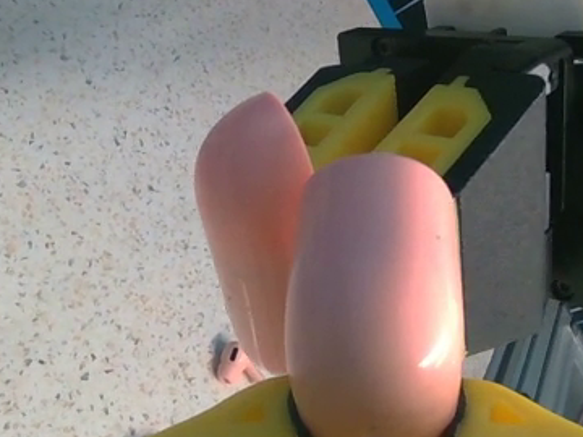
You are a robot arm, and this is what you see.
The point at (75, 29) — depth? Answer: About 36.7 cm.
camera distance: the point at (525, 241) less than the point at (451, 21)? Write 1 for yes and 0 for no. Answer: 1
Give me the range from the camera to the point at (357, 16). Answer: About 62.7 cm.
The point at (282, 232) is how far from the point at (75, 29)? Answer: About 32.3 cm.
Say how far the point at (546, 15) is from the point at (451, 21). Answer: About 2.7 cm.
